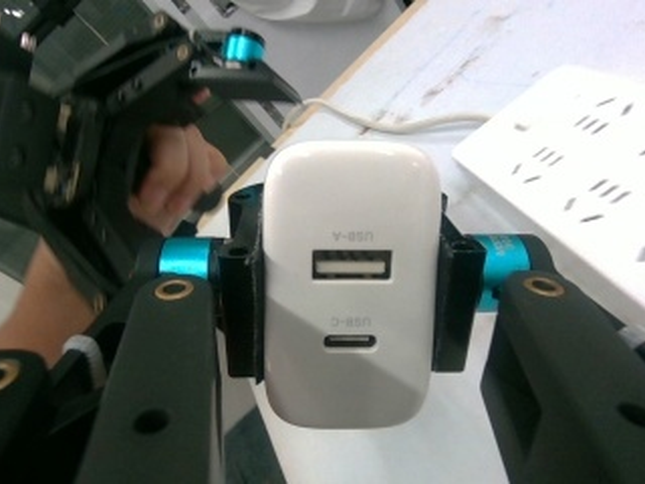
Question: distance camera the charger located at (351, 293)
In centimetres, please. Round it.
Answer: Looks like 9 centimetres.

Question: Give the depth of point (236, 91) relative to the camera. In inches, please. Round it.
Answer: It's 7 inches away.

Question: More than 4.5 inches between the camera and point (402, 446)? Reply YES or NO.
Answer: YES.

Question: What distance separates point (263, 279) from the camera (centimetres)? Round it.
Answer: 9 centimetres, roughly.

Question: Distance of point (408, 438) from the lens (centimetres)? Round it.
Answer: Looks like 21 centimetres.

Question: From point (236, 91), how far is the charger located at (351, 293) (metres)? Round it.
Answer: 0.11 metres or so.

